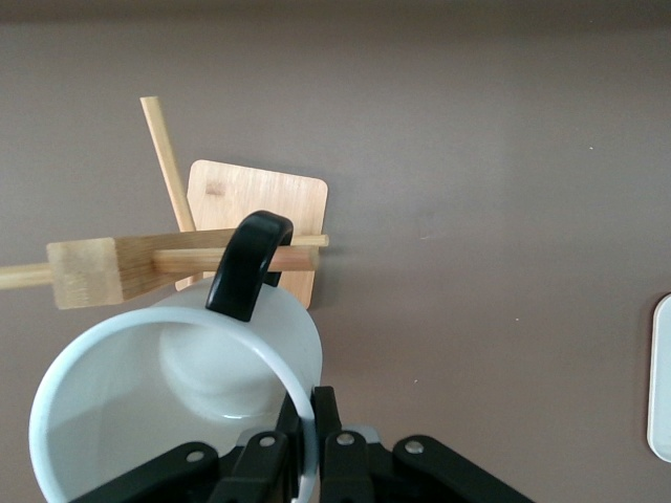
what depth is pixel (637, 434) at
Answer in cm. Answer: ~51.7 cm.
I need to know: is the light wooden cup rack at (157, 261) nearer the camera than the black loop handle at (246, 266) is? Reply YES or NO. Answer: NO.
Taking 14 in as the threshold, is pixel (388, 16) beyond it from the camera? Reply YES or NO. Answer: YES.
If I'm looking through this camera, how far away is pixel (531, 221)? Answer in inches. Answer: ~19.3 in.
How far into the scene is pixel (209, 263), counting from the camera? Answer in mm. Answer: ~176 mm.
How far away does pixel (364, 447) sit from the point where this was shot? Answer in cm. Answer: ~11.5 cm.
